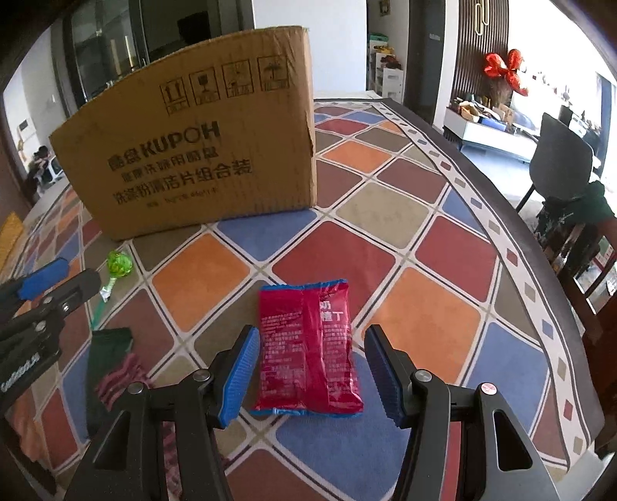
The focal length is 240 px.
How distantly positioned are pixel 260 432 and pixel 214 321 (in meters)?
0.076

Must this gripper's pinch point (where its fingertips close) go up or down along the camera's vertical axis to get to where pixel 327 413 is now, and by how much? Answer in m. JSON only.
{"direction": "down", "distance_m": 0.035}

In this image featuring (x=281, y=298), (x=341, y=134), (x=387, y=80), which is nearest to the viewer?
(x=281, y=298)

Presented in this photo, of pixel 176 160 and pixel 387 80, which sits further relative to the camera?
pixel 387 80

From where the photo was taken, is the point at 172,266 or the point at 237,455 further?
the point at 172,266

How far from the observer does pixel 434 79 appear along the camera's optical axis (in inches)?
73.30

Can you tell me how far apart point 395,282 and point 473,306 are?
0.062m

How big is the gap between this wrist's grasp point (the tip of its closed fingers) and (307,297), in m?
0.020

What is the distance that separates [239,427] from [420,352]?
112 millimetres

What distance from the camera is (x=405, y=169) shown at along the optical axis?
24.3cm

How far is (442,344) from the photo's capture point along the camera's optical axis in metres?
0.125

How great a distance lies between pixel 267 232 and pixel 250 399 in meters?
0.126

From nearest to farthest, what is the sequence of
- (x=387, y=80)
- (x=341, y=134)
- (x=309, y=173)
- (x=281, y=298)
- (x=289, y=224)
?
(x=281, y=298) < (x=309, y=173) < (x=289, y=224) < (x=341, y=134) < (x=387, y=80)

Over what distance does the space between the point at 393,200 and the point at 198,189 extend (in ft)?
0.565

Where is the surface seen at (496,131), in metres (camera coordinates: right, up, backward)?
(1.732, 1.257, -1.458)

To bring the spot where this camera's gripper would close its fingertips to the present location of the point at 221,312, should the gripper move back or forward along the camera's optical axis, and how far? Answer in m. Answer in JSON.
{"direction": "forward", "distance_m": 0.019}

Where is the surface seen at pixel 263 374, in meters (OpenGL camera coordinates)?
(-0.024, -0.055, -0.109)

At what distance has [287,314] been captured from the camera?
0.425 ft

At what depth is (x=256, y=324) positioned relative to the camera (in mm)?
142

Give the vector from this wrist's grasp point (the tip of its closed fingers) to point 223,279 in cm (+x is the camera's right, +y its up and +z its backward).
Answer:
(-6.5, 2.6, -3.5)

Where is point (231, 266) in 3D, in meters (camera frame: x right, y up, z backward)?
(-0.060, 0.000, -0.171)

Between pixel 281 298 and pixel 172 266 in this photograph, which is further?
pixel 172 266

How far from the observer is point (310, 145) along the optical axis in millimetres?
150

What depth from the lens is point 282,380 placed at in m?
0.106

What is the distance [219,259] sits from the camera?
0.175 meters

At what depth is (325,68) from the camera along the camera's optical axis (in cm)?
98.2

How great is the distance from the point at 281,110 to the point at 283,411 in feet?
0.560
